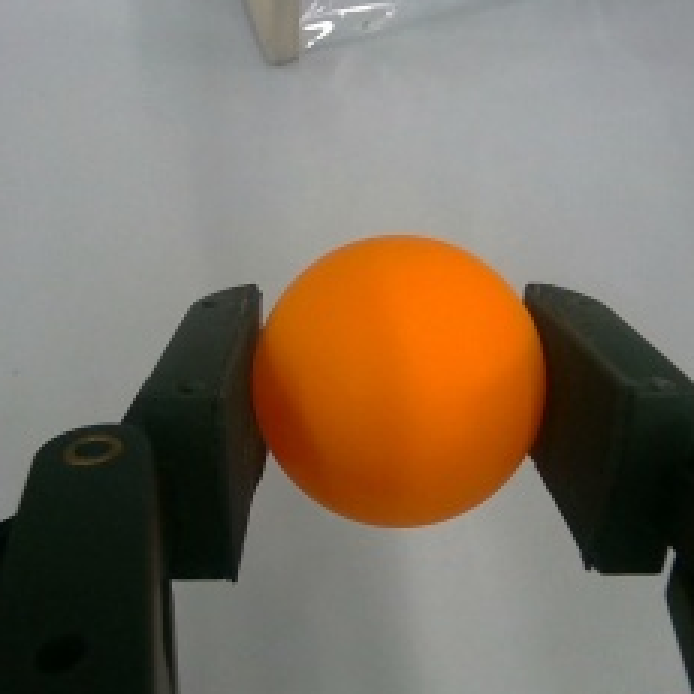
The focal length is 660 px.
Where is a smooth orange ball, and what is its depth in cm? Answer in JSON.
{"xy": [396, 360], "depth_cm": 8.7}
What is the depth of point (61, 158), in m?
0.213
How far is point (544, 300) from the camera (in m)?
0.102
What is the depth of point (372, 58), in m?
0.222
